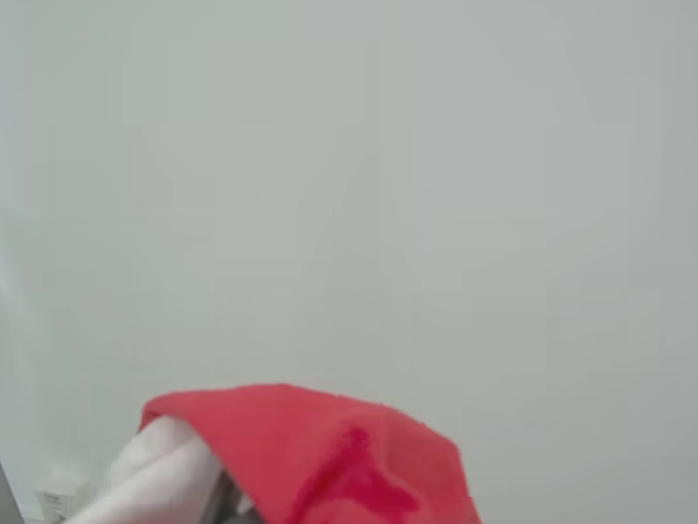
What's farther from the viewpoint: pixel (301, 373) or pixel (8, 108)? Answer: pixel (8, 108)
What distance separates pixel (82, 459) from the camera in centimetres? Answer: 99.4
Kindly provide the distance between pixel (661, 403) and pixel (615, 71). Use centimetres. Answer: 28.7
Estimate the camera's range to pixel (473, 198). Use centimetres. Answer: 62.2
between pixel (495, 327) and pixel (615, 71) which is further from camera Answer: pixel (495, 327)
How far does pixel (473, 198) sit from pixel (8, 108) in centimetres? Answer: 63.9
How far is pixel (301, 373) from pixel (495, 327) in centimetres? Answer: 23.3
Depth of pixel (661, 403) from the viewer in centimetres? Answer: 58.5
